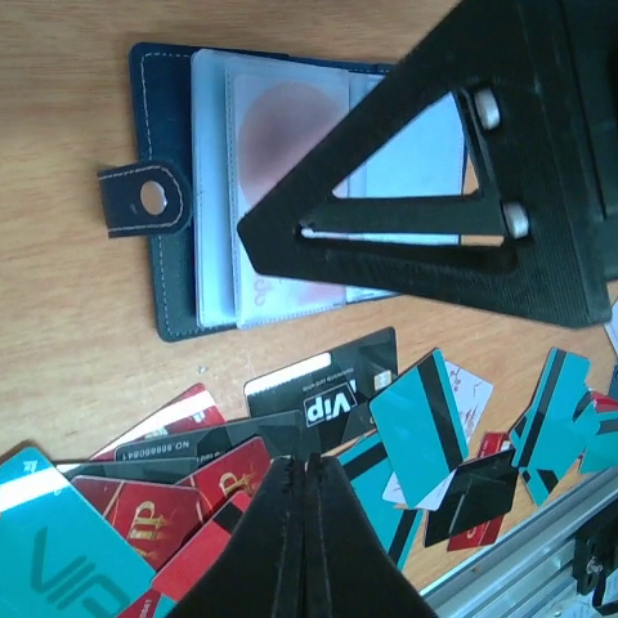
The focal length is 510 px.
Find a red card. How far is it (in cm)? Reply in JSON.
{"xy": [241, 469], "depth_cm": 22.6}
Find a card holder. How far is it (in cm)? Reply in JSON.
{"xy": [160, 67], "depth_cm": 16.6}
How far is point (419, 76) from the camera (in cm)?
9.2
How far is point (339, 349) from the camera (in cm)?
24.2
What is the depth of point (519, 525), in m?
0.375
